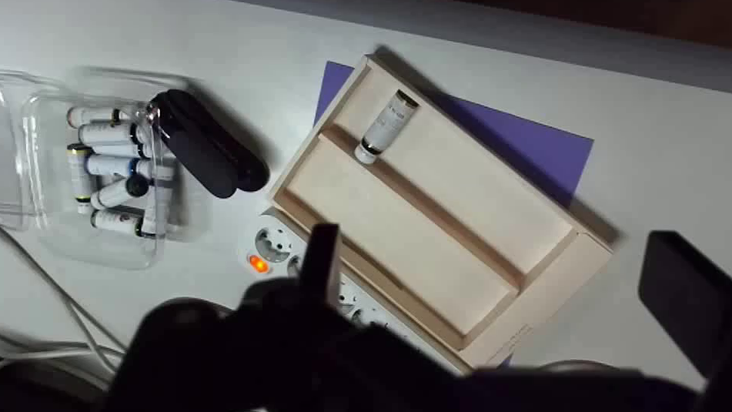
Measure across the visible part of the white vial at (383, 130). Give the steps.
True size ≈ 7.9 cm
Edges: (359, 163), (409, 97)
Size in the image = sqrt((409 - 359)^2 + (163 - 97)^2) = 83 px
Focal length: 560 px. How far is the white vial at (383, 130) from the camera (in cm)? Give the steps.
Depth = focal length * true size / size in the image = 560 * 7.9 / 83 = 53.3 cm
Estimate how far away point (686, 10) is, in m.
1.192
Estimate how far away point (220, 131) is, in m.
0.573
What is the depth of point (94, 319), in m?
0.711
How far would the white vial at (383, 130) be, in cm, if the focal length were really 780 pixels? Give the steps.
Depth = focal length * true size / size in the image = 780 * 7.9 / 83 = 74.2 cm
